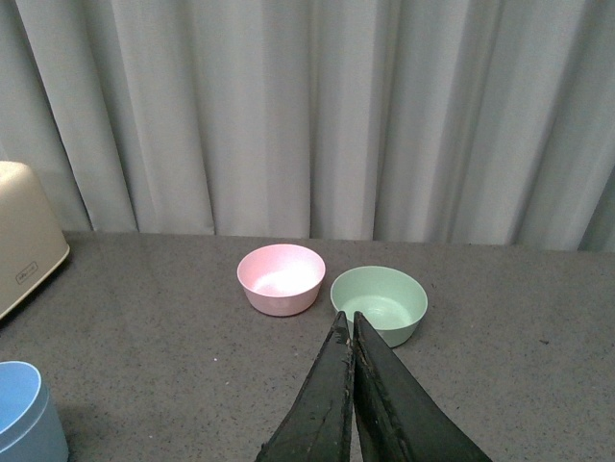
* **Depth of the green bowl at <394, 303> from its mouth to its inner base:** 5 centimeters
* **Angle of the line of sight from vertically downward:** 60°
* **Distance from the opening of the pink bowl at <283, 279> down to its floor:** 4 centimeters
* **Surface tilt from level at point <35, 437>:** 87°
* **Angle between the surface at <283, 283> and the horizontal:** 7°
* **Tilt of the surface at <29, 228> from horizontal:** 89°
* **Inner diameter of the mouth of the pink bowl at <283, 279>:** 12 centimeters
